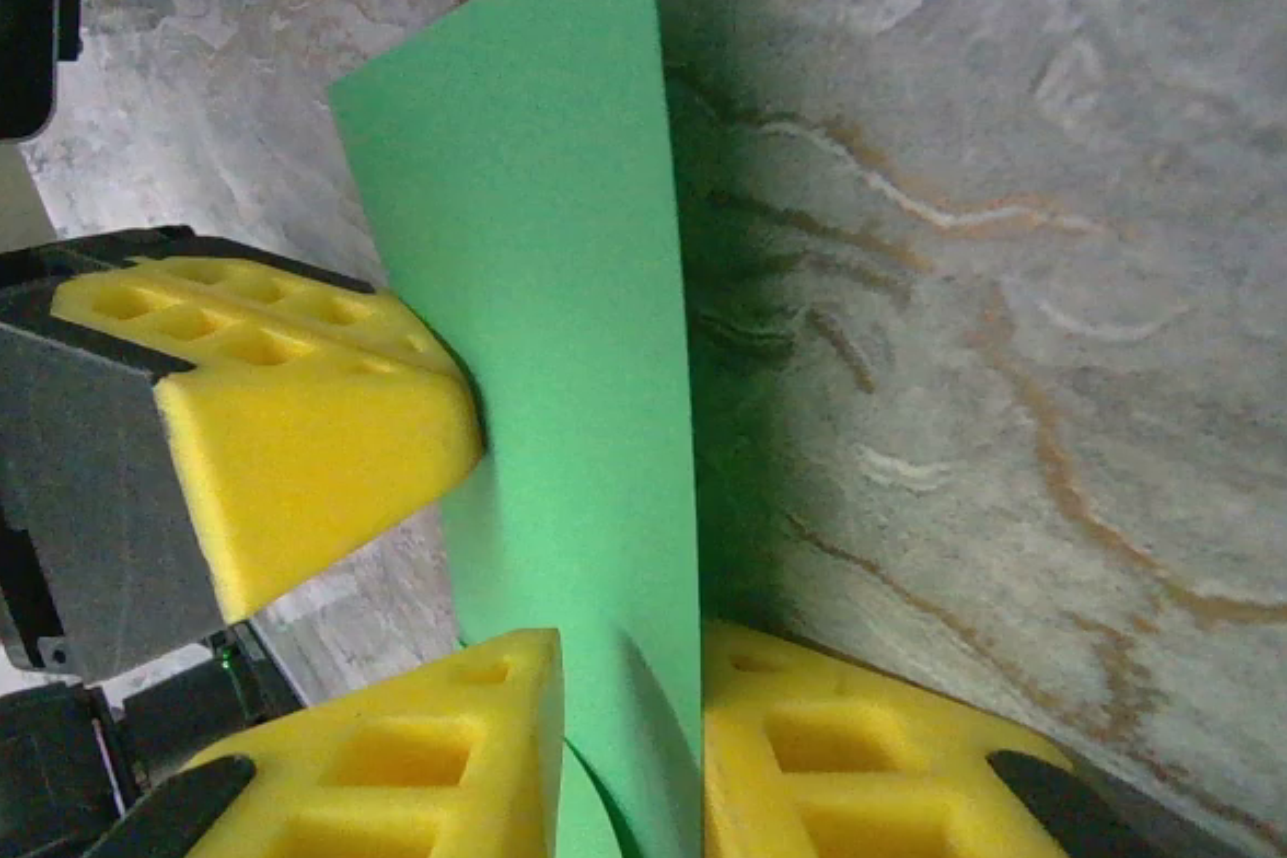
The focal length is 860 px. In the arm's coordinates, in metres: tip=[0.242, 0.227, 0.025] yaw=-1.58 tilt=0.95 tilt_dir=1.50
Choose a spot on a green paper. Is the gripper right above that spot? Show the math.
Green paper: at (508, 152)
Going straight down, the gripper lands at: (624, 661)
Error right in the image ≈ -0.018 m
Error up in the image ≈ 0.054 m
Image right, in the arm's axes = (cos(yaw), sin(yaw)) = (cos(-1.58), sin(-1.58)) = (-0.009, -1.000)
Image up, in the arm's axes = (-sin(yaw), cos(yaw)) = (1.000, -0.009)
Move = error right × image right + error up × image up = -0.018 × (-0.009, -1.000) + 0.054 × (1.000, -0.009) = (0.054, 0.018) m
New position = tip + move = (0.242, 0.227) + (0.054, 0.018) = (0.296, 0.245) m
Length of the move = √(0.054² + 0.018²) = 0.057 m
Lined up (within 0.02 m)? 0.057 ≥ 0.02, so no
